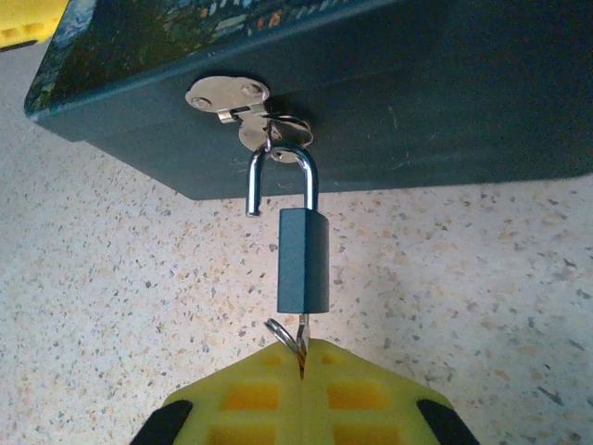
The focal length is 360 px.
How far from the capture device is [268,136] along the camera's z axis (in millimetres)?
96

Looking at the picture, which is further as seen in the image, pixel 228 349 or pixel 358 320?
pixel 228 349

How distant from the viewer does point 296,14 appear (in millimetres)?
67

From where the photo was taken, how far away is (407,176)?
4.59 inches

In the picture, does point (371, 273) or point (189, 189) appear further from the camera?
point (189, 189)

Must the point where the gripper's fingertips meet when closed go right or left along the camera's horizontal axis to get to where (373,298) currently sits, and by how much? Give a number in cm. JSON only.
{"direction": "right", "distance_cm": 2.3}

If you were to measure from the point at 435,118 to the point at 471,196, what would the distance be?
0.128 ft

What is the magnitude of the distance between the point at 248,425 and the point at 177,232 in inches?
5.14

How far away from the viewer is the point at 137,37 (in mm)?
95

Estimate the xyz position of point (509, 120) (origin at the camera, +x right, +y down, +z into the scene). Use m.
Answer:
(0.049, -0.024, 0.083)

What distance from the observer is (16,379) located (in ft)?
0.654

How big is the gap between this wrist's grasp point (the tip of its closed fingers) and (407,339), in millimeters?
35

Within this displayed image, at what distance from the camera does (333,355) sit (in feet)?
0.268

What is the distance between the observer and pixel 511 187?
0.109 meters

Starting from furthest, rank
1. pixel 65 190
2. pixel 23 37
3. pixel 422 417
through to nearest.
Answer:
pixel 65 190, pixel 23 37, pixel 422 417

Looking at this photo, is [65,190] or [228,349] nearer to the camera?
[228,349]

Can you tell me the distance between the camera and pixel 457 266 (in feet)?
0.358

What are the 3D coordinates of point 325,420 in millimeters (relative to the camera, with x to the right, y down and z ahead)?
(5, 31, 58)

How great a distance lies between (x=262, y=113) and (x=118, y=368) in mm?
139

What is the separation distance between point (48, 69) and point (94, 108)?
3.8 centimetres

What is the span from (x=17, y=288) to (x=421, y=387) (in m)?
0.265

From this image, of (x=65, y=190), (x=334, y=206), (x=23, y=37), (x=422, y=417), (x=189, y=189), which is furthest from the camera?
(x=65, y=190)

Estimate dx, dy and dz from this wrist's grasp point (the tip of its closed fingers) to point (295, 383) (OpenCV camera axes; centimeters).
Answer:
(-0.2, -0.4, -2.3)

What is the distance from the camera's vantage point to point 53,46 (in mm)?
125

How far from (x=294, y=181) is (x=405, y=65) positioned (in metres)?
0.070

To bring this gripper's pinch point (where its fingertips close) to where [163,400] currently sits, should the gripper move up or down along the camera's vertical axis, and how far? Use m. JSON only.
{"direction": "down", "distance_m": 0.036}

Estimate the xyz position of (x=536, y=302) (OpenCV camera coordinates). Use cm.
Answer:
(6.4, 2.0, 9.6)
